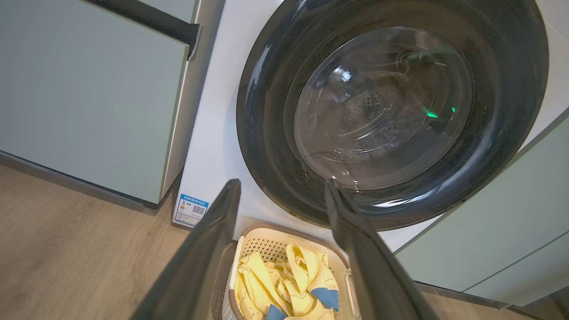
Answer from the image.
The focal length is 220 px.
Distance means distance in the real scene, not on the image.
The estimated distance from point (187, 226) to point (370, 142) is 50.1 centimetres.
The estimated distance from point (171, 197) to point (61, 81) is 39.4 centimetres.
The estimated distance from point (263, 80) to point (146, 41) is 18.6 centimetres.
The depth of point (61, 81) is 35.7 centimetres.
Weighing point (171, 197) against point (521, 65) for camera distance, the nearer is point (521, 65).
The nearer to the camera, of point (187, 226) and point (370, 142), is point (370, 142).
